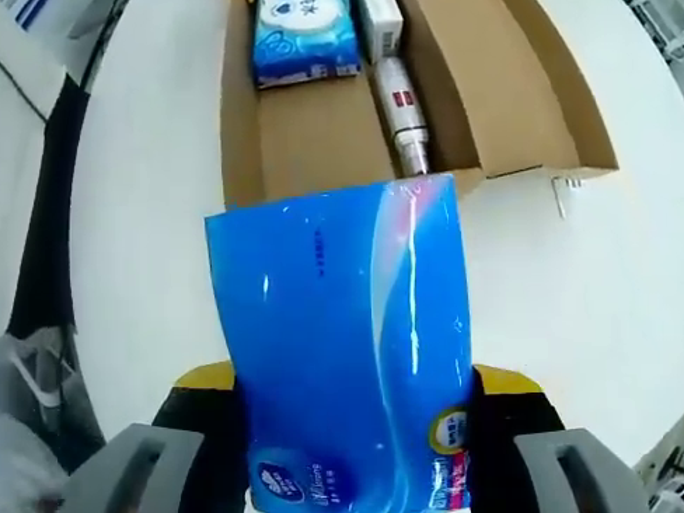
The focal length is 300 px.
Which of the shoe box at <250, 125> and the white worktop at <145, 160> is the camera farther from?
white worktop
Now find how far the spot at <369, 174> is from the blue soft pack at <348, 342>. Use inches. Just the number.
7.4
When you look at this photo, can you tell me which of the two, the blue soft pack at <348, 342> or the slim tube at <401, 111>, is positioned farther away from the camera that took it?
slim tube
What's the camera depth reading for the spot at <369, 174>, in inches? Just the number.
9.6
How far away from the viewer does the spot at <402, 395> sit, in inches? Just the number.
3.1
